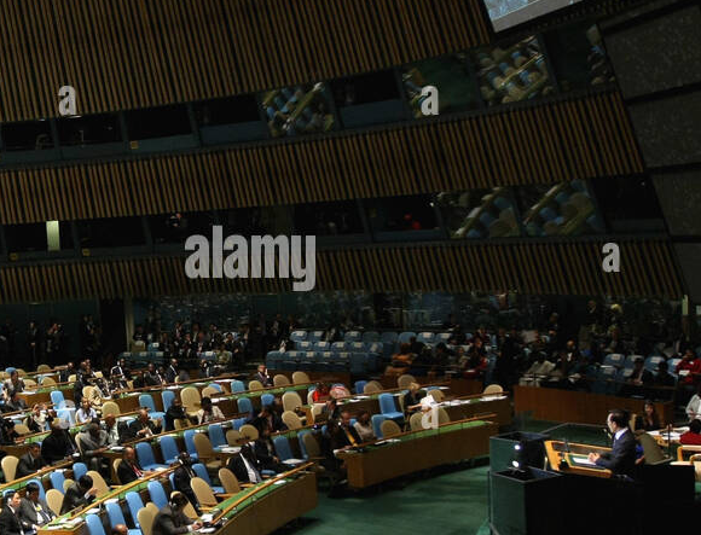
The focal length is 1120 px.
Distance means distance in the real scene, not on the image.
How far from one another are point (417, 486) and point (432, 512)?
4.60 feet

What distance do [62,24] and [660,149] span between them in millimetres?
12920

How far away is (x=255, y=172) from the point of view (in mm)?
21252

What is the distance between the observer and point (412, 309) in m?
24.2

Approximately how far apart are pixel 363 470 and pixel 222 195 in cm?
901

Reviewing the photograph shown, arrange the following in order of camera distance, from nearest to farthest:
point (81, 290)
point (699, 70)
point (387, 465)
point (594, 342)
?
point (699, 70) → point (387, 465) → point (594, 342) → point (81, 290)

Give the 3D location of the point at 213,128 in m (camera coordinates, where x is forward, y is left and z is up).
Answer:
(21.87, 2.70, 2.71)

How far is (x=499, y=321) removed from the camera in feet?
75.5

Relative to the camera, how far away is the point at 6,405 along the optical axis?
1706cm

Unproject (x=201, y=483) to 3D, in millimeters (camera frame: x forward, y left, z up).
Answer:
(11747, 1590, -2302)

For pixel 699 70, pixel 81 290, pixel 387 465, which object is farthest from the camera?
pixel 81 290

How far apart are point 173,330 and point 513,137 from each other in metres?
10.9

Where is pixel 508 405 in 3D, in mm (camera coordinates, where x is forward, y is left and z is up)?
(17258, -2374, -2105)

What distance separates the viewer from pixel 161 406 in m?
17.8

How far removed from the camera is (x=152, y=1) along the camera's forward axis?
68.9 feet

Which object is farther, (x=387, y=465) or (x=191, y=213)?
(x=191, y=213)

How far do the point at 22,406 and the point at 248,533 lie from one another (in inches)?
282

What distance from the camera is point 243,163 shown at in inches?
840

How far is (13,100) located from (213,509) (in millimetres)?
13523

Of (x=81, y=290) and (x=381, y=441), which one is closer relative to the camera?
(x=381, y=441)

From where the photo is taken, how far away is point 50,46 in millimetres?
22022

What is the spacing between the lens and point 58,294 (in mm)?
23591

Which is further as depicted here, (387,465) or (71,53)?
(71,53)
